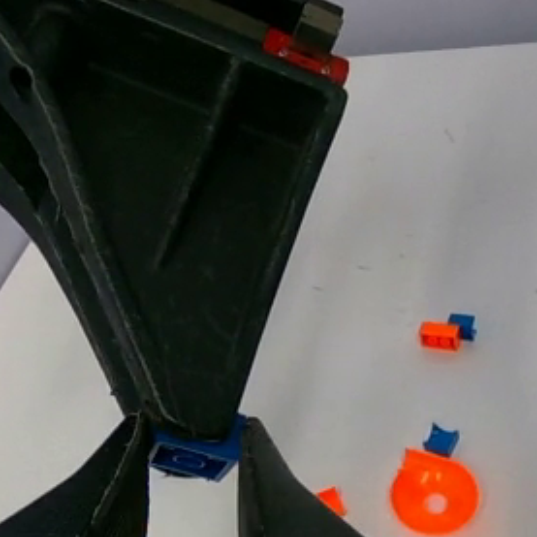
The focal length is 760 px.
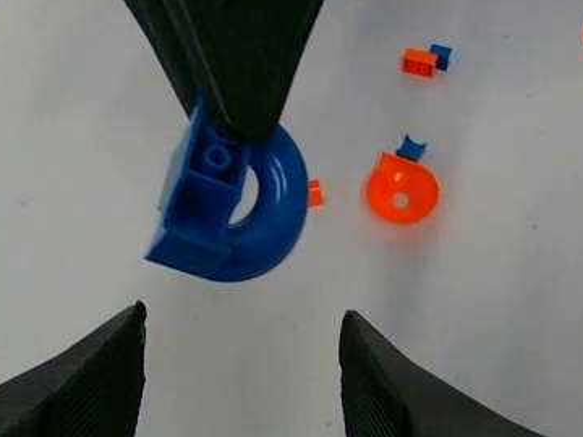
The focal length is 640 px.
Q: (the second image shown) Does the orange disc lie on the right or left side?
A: right
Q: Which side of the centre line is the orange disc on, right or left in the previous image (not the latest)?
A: right
